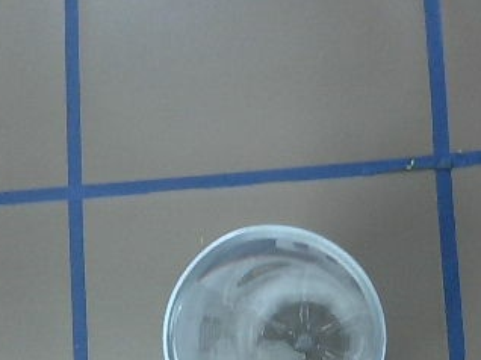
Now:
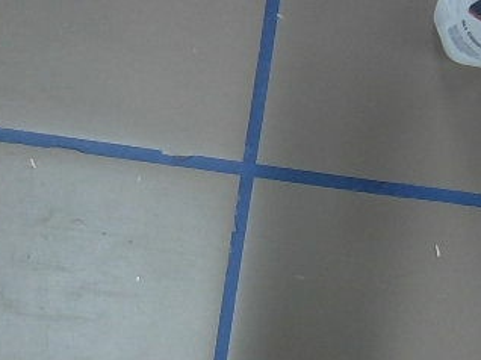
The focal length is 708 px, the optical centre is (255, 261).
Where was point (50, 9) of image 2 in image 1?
out of view
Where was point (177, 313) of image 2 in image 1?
out of view
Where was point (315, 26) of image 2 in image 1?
out of view
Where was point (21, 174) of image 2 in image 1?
out of view
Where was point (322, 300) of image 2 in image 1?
out of view
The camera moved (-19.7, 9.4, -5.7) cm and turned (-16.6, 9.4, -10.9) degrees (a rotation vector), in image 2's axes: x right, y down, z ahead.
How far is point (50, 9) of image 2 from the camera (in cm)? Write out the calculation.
Match in image 1: out of view, so can't triangulate
Depth ≈ 49.2 cm
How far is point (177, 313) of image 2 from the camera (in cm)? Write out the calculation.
Match in image 1: out of view, so can't triangulate
Depth ≈ 53.0 cm
